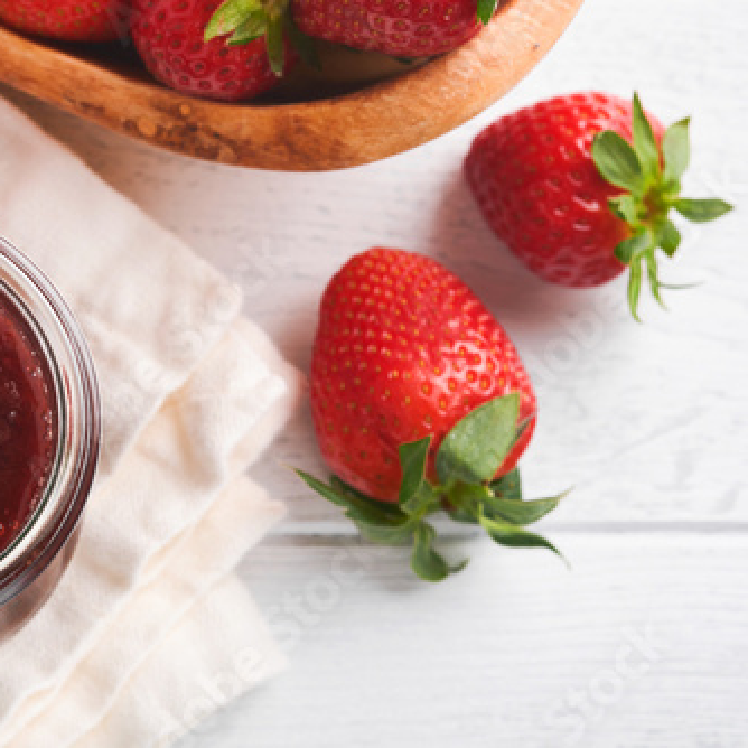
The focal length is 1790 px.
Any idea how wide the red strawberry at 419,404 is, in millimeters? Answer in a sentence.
From the image, the width of the red strawberry at 419,404 is estimated at 41 millimeters.
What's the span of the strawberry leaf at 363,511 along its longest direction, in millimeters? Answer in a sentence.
Measured end to end, the strawberry leaf at 363,511 is approximately 25 millimeters.
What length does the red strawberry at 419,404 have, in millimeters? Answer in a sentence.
The actual length of the red strawberry at 419,404 is close to 62 millimeters.
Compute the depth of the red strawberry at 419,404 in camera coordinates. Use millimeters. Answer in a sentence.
The photo places the red strawberry at 419,404 at a depth of 331 millimeters.
